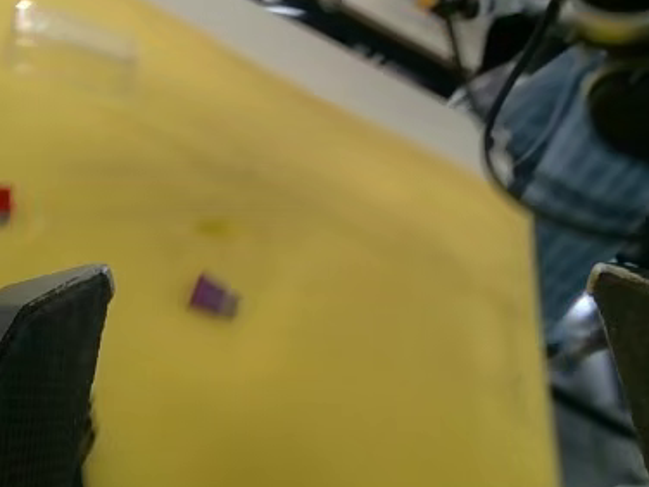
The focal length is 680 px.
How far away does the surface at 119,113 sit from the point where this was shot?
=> about 14.0 in
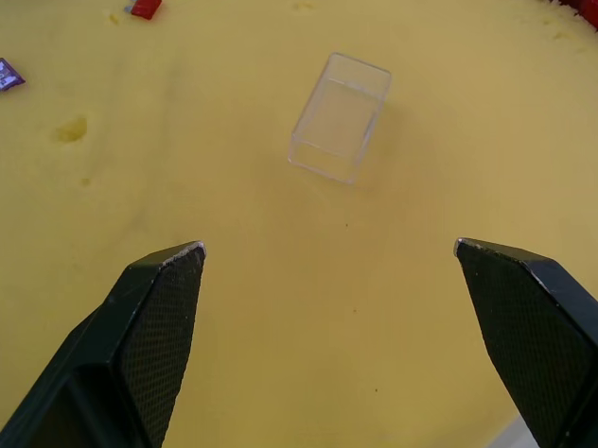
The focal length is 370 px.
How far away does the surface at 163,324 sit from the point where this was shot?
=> about 2.9 in
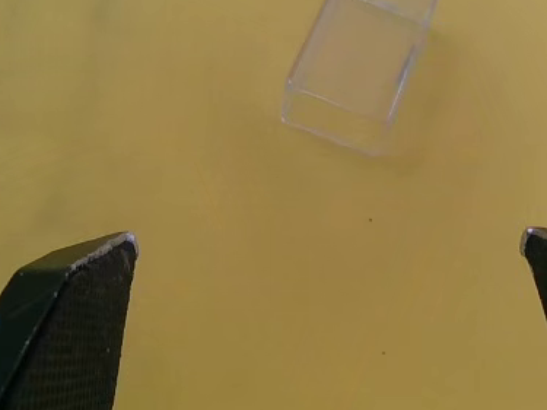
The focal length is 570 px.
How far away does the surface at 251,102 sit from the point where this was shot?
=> about 7.5 in
